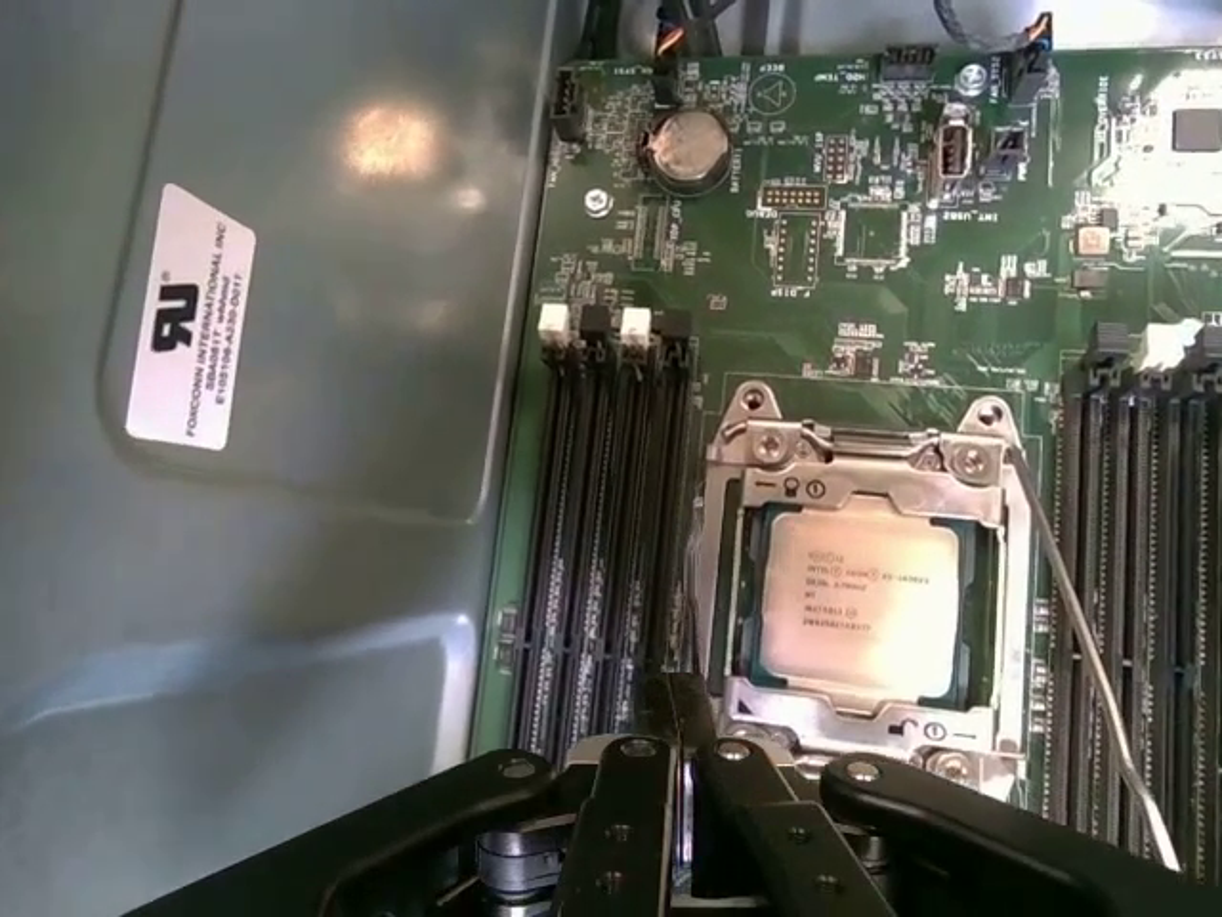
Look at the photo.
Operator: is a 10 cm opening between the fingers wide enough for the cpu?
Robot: Yes.
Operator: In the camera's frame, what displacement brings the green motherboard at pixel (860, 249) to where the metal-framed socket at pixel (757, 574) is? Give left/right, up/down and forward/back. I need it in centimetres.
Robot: Left by 2.9 cm; down by 8.0 cm; back by 1.3 cm.
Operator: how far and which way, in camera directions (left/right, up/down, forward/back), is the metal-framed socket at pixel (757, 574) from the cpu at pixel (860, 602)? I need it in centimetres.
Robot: Left by 2.2 cm; up by 0.6 cm; forward by 0.7 cm.
